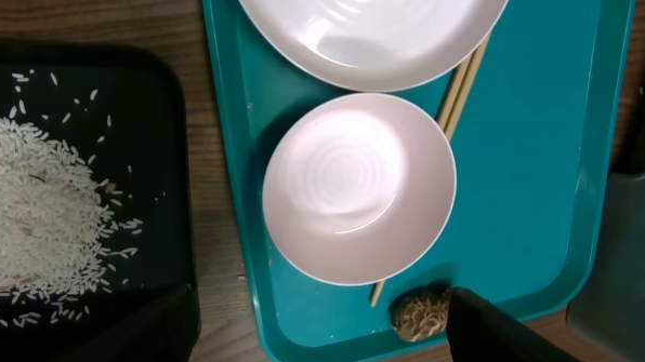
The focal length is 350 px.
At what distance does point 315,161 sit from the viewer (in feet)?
0.767

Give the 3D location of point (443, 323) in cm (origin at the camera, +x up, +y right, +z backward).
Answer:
(-11.2, 9.4, -27.3)

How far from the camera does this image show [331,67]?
0.723ft

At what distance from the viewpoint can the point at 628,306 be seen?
309 millimetres

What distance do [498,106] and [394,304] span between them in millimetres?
179

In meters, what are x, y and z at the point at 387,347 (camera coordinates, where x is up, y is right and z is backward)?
(-0.140, 0.055, -0.294)

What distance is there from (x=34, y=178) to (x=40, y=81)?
55 millimetres

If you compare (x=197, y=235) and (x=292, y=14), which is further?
(x=197, y=235)

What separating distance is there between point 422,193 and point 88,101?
21.4 cm

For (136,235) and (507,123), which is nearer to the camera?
(136,235)

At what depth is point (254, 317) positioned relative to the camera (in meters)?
0.271

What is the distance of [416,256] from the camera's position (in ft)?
0.749

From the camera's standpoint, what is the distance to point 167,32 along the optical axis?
204mm

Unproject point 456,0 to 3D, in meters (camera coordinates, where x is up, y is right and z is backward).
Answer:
(0.120, 0.089, -0.230)

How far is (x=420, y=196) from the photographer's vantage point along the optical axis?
23.9cm

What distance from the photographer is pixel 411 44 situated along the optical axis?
231 millimetres

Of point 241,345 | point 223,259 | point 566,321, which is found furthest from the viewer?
point 566,321

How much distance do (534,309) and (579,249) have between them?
0.069m

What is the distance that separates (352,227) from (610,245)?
25.4 cm

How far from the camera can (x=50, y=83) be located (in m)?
0.196

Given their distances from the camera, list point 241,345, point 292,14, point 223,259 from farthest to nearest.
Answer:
point 241,345 > point 223,259 > point 292,14

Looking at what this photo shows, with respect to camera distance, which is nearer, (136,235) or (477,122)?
(136,235)

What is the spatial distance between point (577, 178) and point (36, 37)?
0.402 m
